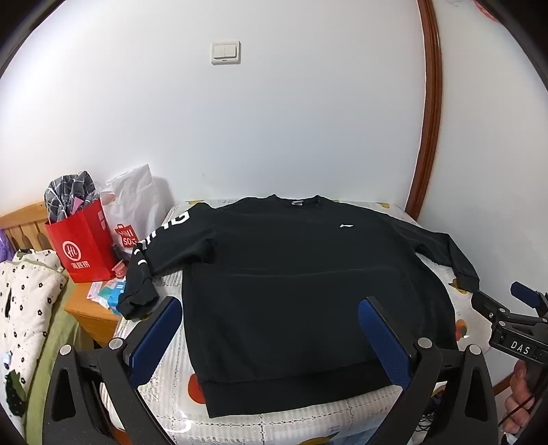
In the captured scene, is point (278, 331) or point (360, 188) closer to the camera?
point (278, 331)

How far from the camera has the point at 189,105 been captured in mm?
509

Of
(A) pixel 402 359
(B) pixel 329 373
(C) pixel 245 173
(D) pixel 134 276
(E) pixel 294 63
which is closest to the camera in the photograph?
(A) pixel 402 359

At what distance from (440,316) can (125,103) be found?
96.8 cm

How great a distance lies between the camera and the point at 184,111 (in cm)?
51.8

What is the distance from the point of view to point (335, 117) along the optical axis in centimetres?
58.6

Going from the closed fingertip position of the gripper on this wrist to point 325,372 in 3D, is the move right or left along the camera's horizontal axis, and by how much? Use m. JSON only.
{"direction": "right", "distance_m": 0.078}

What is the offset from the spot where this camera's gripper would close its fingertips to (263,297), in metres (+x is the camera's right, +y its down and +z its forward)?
(-0.012, 0.075, 0.236)

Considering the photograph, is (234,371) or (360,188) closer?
(234,371)

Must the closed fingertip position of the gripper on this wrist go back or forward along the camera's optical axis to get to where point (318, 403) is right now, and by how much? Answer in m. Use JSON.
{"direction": "forward", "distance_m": 0.074}

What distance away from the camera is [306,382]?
0.761 ft

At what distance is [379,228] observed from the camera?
0.575 m

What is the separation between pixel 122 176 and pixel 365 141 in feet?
2.647

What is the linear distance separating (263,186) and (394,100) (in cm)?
58.8

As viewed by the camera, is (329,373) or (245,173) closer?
(329,373)

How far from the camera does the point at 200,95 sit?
1.632 feet

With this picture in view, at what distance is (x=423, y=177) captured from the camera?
64.4cm

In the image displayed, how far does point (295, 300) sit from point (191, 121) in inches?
22.54

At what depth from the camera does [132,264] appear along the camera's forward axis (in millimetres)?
404

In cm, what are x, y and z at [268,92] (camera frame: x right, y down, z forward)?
(-0.6, -42.7, 52.4)

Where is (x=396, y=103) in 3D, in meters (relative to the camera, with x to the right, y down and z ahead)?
(0.457, -0.481, 0.546)

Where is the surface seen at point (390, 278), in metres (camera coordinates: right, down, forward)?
(0.251, 0.090, 0.383)

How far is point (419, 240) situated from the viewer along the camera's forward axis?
53.0cm

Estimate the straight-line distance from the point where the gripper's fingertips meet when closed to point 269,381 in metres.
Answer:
0.193

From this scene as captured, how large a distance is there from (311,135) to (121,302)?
26.89 inches

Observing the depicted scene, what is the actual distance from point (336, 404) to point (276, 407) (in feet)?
0.262

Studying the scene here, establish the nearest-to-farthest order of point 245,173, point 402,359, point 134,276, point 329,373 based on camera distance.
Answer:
1. point 402,359
2. point 329,373
3. point 134,276
4. point 245,173
